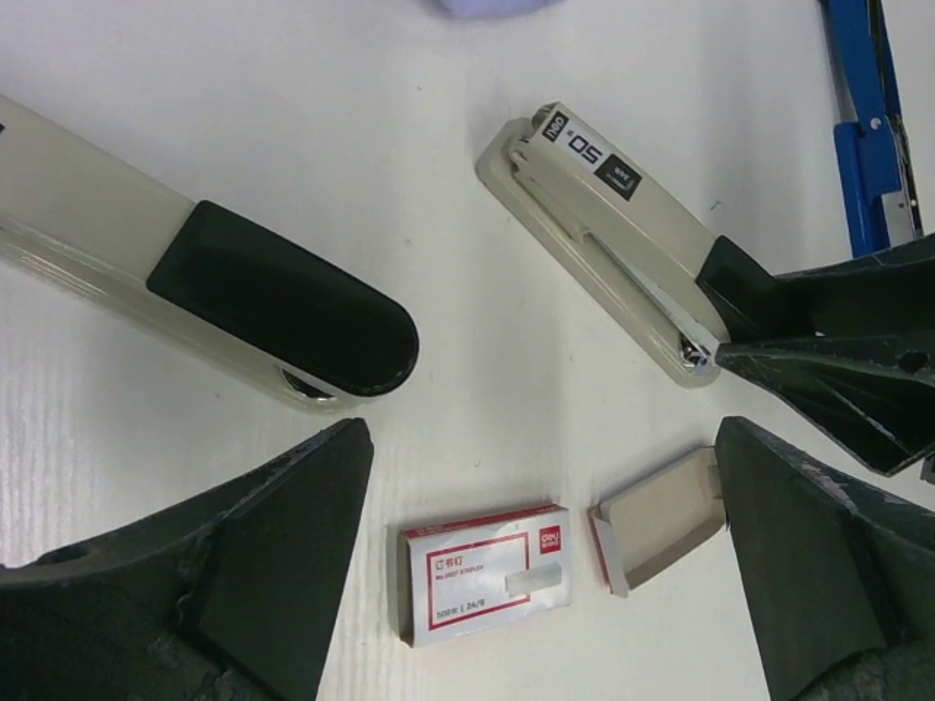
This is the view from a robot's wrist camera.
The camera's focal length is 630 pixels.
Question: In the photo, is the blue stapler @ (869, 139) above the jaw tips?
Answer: yes

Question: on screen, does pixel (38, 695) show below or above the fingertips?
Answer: below

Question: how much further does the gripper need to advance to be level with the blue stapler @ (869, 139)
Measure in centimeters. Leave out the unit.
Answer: 24.9

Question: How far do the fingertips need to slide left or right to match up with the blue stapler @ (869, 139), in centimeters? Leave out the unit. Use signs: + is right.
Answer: 19.1

